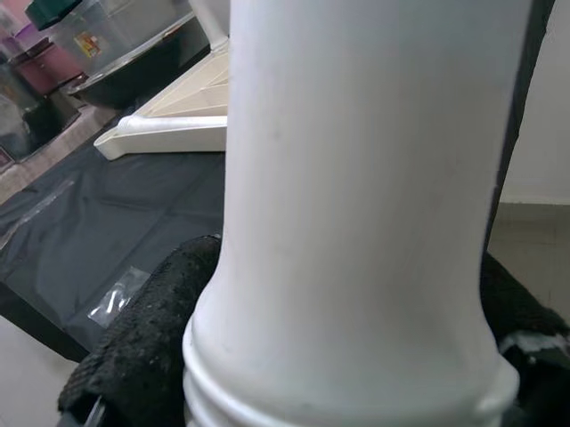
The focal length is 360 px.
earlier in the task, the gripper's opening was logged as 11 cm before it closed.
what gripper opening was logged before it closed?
11 cm
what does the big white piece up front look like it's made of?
white plastic
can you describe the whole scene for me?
a big white rounded post with a flared, ridged end fills the middle of the view, with black textured gripper pads on either side of it. behind it is a surface with a dark covering and a white frame-like piece on it. some tubs and containers are piled up in the top left corner.
From the camera's point of view, is the spot at 188,216 or the leg at pixel 356,177 farther away? Reply in plain English.
The spot at 188,216 is the farther one.
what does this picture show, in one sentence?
it's a close-up of a smooth white leg-like piece between black gripper pads, with a dark-covered table and some containers behind it.
